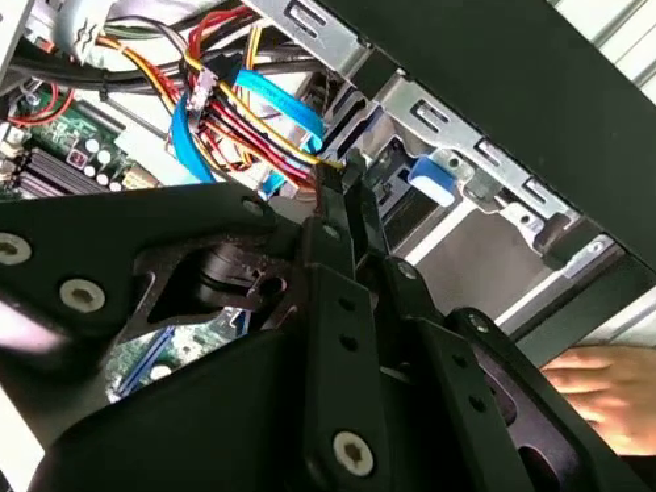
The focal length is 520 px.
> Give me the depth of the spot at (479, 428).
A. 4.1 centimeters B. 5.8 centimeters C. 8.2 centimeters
C.
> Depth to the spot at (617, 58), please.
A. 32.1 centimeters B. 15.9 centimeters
A.
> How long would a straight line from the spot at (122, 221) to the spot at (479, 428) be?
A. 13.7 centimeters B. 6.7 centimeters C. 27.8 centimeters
B.
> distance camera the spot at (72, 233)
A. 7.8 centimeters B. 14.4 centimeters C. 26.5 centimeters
A.
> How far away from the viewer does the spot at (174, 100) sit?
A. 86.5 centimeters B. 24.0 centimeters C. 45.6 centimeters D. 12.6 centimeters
B.
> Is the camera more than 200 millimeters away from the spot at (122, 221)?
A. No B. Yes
A.
